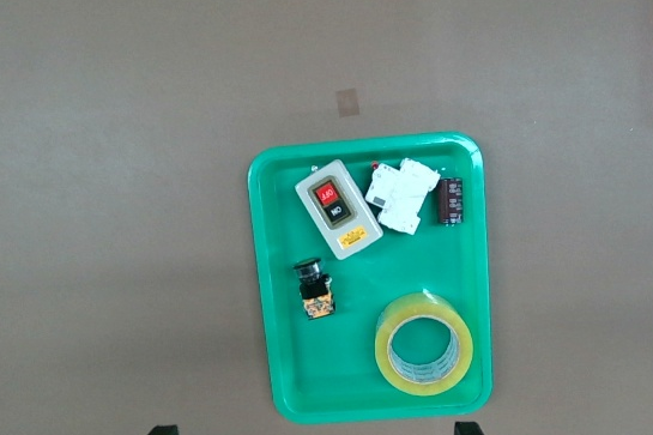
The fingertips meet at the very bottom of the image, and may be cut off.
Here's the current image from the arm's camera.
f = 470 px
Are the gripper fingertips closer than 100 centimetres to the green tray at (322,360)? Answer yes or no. yes
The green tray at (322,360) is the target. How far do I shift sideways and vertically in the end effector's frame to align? left: 2.3 centimetres and down: 10.3 centimetres
